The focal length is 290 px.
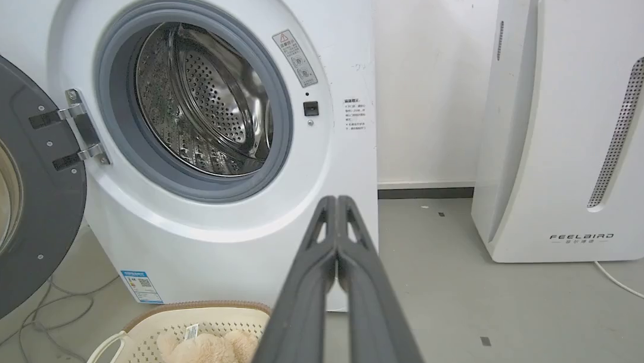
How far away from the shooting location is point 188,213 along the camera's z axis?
58.7 cm

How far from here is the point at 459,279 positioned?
28.16 inches

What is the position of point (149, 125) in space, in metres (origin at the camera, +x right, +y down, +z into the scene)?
(-0.346, -0.113, 0.597)

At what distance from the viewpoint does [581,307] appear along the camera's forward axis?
0.598 meters

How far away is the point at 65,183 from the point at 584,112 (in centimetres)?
91.7

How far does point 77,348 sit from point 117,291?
0.177 m

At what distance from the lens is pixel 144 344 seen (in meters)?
0.539

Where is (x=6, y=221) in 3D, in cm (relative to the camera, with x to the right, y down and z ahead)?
(-48.5, 6.2, 44.1)

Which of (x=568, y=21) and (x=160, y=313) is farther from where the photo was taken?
(x=160, y=313)

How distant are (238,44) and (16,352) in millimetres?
908

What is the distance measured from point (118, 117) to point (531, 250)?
0.926 metres

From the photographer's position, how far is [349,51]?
0.388m

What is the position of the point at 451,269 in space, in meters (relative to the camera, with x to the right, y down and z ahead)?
(0.338, 0.229, 0.746)

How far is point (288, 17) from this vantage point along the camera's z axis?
394 mm

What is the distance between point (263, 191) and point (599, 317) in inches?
29.22

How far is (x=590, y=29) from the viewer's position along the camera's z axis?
0.443 meters

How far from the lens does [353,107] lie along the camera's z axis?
1.383 feet

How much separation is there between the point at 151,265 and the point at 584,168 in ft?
3.058

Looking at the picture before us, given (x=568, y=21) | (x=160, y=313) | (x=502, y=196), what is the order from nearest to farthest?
(x=568, y=21), (x=160, y=313), (x=502, y=196)

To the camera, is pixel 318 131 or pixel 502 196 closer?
pixel 318 131

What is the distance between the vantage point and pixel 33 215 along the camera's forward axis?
0.463 m

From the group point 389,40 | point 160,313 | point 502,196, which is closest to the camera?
point 160,313

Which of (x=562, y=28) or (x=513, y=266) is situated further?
(x=513, y=266)
